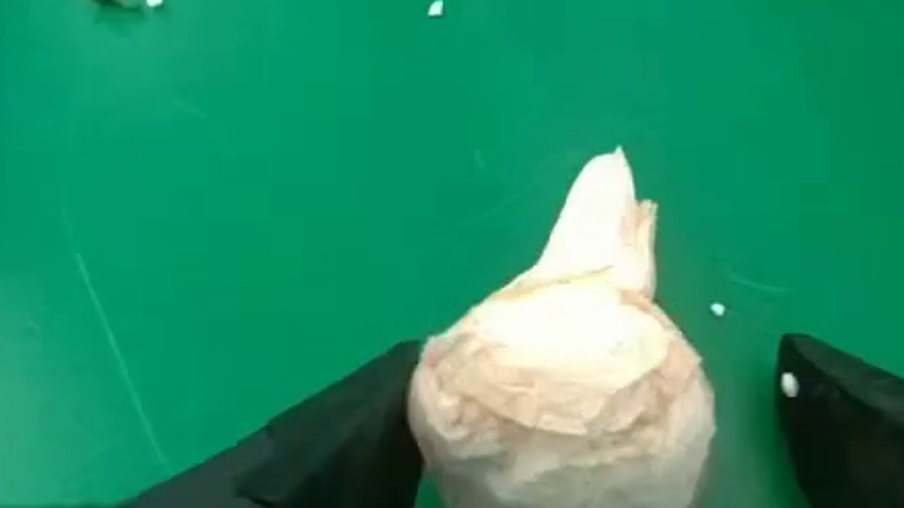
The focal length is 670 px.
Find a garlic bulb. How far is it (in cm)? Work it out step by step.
Pixel: (563, 422)
Endpoints: (410, 422), (684, 339)
Apparent span = √((684 − 410)² + (422 − 339)²) = 286 px
Real span ≈ 4.0 cm
Distance = focal length × real span / apparent span = 670 × 4.0 / 286 = 9.4 cm
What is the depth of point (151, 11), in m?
0.180
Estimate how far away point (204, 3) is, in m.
0.180
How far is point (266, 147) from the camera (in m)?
0.154
